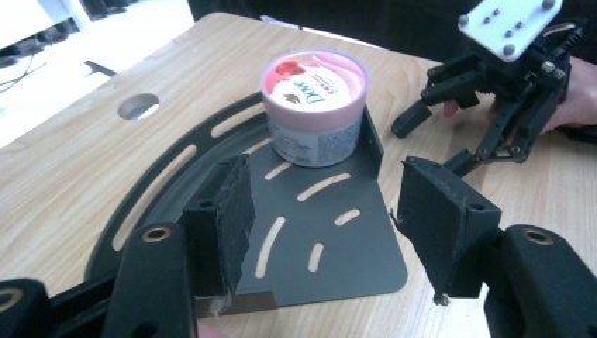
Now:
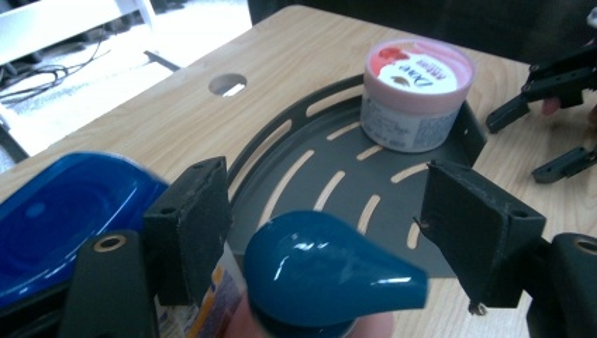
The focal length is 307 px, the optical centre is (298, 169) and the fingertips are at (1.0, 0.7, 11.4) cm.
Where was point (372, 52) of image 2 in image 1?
[269, 68]
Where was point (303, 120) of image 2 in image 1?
[210, 142]
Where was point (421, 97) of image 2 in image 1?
[312, 115]
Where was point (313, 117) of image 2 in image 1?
[221, 137]
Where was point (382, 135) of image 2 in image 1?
[288, 153]
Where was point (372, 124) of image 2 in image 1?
[277, 142]
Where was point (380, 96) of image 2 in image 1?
[274, 115]
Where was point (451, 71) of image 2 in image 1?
[344, 83]
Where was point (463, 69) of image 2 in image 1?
[357, 81]
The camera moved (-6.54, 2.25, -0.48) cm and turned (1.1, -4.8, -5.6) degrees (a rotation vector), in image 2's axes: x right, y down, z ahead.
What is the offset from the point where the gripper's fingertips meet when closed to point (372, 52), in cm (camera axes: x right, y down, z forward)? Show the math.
Match in image 1: (269, 68)
Lens distortion: small
Without the rotation = (269, 68) rotated by (-1.1, 4.8, 5.6) degrees = (304, 74)
Shift in x = 304 - 372 = -68 px
Pixels from centre = 304 - 298 = 6 px
Depth = (focal length * move right - pixels from centre * move ahead) / shift = (307 * (-6.54) - 6 * (-0.48)) / (-68) = (-2007.78 - (-2.88)) / (-68) = -2004.9 / (-68) = 29.5 cm
Right of the camera = (x - centre x) * depth / focal length = (372 - 298) * 29.5 / 307 = 7.1 cm
Down from the camera = (y - centre y) * depth / focal length = (52 - 169) * 29.5 / 307 = -11.2 cm
From the fingertips = (right, down, depth) - fingertips = (7.1, -11.2, 29.5) - (1.0, 0.7, 11.4) = (6.1, -11.9, 18.1) cm
Is that point where the fingertips would close? no
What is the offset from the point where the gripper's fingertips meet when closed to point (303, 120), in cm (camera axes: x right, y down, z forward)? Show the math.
Match in image 1: (210, 142)
Lens distortion: small
Without the rotation = (210, 142) rotated by (-1.1, 4.8, 5.6) degrees = (240, 141)
Shift in x = 240 - 303 = -63 px
Pixels from centre = 240 - 298 = -58 px
Depth = (focal length * move right - pixels from centre * move ahead) / shift = (307 * (-6.54) - (-58) * (-0.48)) / (-63) = (-2007.78 - 27.84) / (-63) = -2035.62 / (-63) = 32.3 cm
Right of the camera = (x - centre x) * depth / focal length = (303 - 298) * 32.3 / 307 = 0.5 cm
Down from the camera = (y - centre y) * depth / focal length = (120 - 169) * 32.3 / 307 = -5.2 cm
From the fingertips = (right, down, depth) - fingertips = (0.5, -5.2, 32.3) - (1.0, 0.7, 11.4) = (-0.5, -5.9, 20.9) cm
Is that point where the fingertips would close? no
